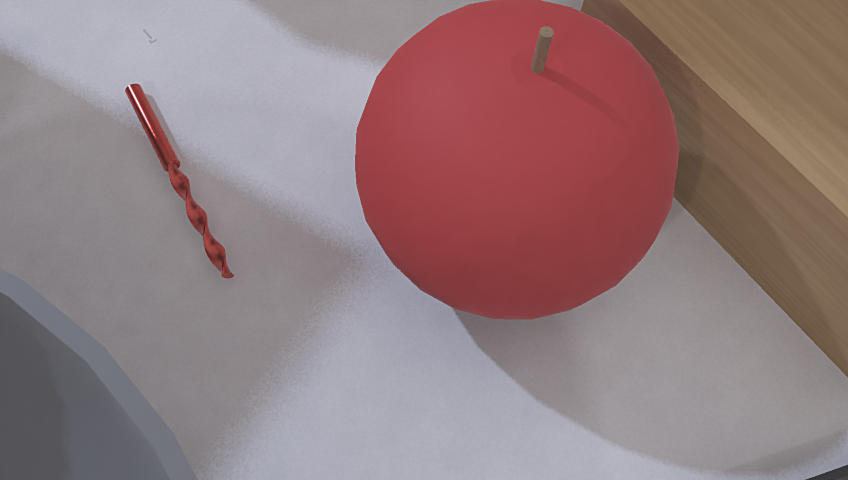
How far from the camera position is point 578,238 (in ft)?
0.492

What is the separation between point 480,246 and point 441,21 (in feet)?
0.163

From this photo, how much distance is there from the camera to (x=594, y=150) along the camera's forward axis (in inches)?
5.78

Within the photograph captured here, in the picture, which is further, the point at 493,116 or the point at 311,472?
the point at 311,472

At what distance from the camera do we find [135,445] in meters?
0.124

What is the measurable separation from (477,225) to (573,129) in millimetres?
25

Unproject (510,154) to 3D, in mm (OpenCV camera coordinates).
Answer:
(16, -16, 145)

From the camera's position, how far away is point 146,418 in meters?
0.107

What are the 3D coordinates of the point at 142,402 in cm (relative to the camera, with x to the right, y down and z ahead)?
(-3.8, 2.2, 10.8)

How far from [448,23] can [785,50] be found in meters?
0.083

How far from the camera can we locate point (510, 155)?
0.477 feet

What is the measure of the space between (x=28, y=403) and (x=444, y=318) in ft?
0.307

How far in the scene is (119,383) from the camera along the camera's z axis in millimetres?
109

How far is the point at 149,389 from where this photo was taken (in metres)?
0.186

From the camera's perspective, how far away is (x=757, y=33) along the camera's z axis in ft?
0.618

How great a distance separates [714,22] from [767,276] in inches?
2.52

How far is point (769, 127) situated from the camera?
0.176 m

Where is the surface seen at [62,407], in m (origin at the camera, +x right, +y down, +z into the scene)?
(-0.063, 0.029, 0.139)

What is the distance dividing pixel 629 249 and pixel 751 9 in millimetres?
77

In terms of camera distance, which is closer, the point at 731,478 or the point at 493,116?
the point at 493,116

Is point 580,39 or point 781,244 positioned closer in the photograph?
point 580,39
